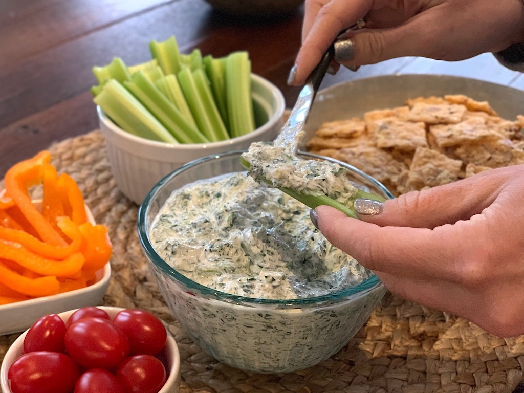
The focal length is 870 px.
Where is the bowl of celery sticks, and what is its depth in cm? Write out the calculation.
Position in the image: (179, 112)
Edge pixels: (101, 129), (278, 90)
Size in the image = √((278 − 101)² + (129 − 90)²) = 181 px
Actual size ≈ 14.4 cm
Depth = focal length × actual size ÷ size in the image = 870 × 14.4 ÷ 181 = 69.2 cm
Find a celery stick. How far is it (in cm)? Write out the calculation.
Position in the image: (322, 198)
Edge pixels: (240, 162), (383, 201)
Size in the image = √((383 − 240)² + (201 − 162)²) = 148 px
Actual size ≈ 8.4 cm
Depth = focal length × actual size ÷ size in the image = 870 × 8.4 ÷ 148 = 49.4 cm
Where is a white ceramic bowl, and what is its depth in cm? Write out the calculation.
Position in the image: (168, 157)
Edge pixels: (111, 170), (284, 109)
Size in the image = √((284 − 111)² + (170 − 109)²) = 183 px
Actual size ≈ 13.8 cm
Depth = focal length × actual size ÷ size in the image = 870 × 13.8 ÷ 183 = 65.6 cm
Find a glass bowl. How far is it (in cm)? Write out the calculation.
Position in the image: (251, 315)
Edge pixels: (139, 213), (339, 349)
Size in the image = √((339 − 139)² + (349 − 213)²) = 242 px
Actual size ≈ 14.0 cm
Depth = focal length × actual size ÷ size in the image = 870 × 14.0 ÷ 242 = 50.3 cm
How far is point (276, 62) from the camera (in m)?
0.892
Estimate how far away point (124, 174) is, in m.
0.665
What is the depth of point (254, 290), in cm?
48.9
